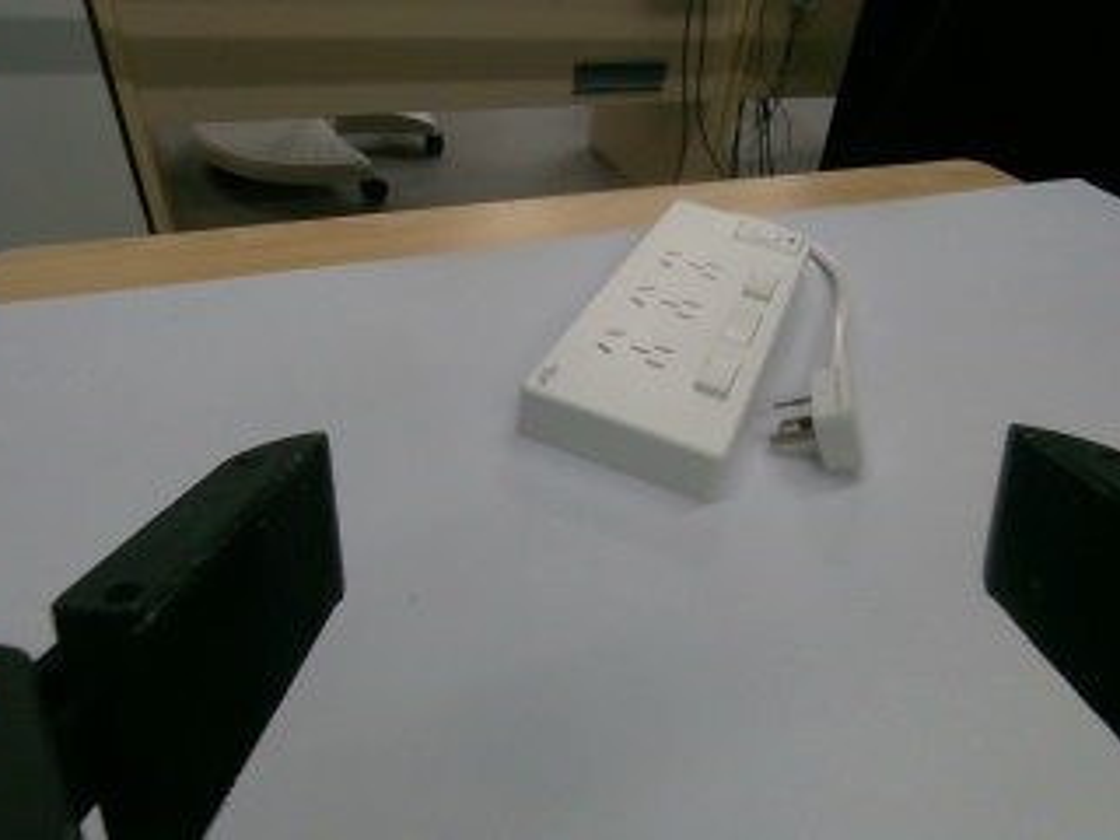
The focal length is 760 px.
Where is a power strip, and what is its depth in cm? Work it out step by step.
Location: (666, 344)
Edge pixels: (589, 305), (762, 372)
Apparent span = √((762 - 589)² + (372 - 305)²) = 186 px
Actual span ≈ 8.5 cm
Distance from the camera = focal length · actual span / apparent span = 760 · 8.5 / 186 = 34.7 cm
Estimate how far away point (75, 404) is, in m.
0.30
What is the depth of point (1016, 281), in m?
0.49
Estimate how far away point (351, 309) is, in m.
0.38
